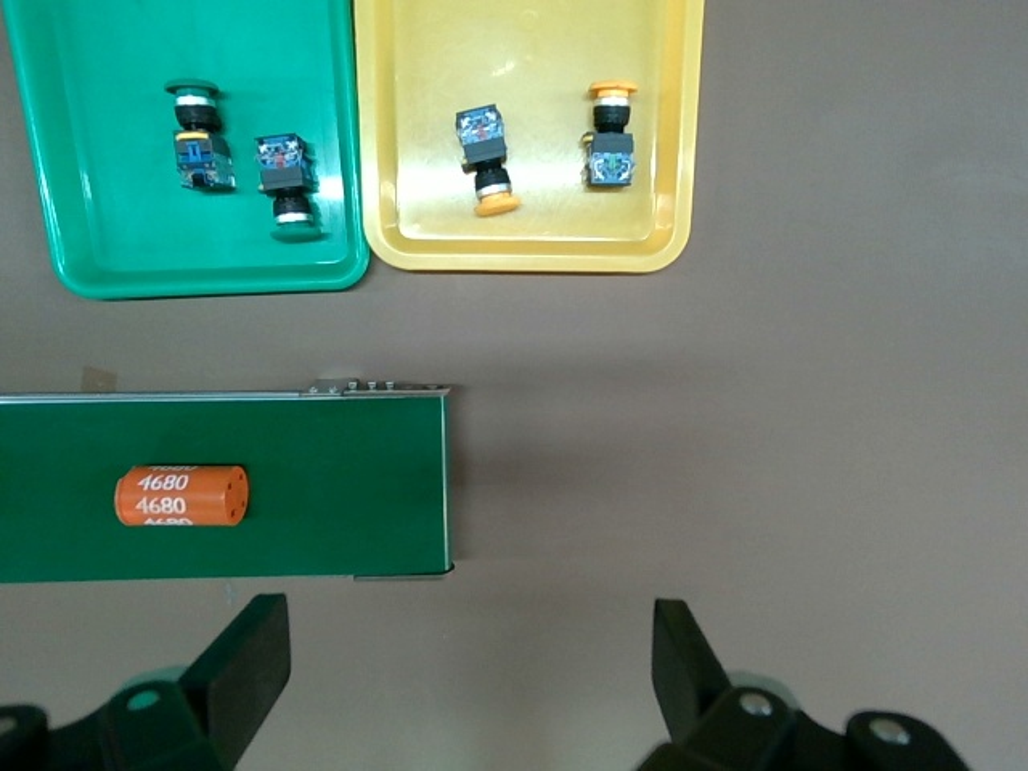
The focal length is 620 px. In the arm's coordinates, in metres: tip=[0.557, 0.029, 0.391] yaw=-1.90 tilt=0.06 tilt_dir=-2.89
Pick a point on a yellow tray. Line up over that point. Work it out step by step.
Yellow tray: pixel (529, 241)
Where the gripper would land: (485, 380)
Gap right in the image ≈ 0.040 m
Gap up in the image ≈ 0.119 m
Image right, in the arm's axes = (cos(yaw), sin(yaw)) = (cos(-1.90), sin(-1.90)) = (-0.323, -0.946)
Image up, in the arm's axes = (-sin(yaw), cos(yaw)) = (0.946, -0.323)
Move = gap right × image right + gap up × image up = 0.040 × (-0.323, -0.946) + 0.119 × (0.946, -0.323) = (0.100, -0.076) m
Target = tip + move = (0.557, 0.029) + (0.100, -0.076) = (0.657, -0.047) m
Length of the move = √(0.100² + (-0.076)²) = 0.126 m
Already lined up (within 0.02 m)? 0.126 ≥ 0.02, so no
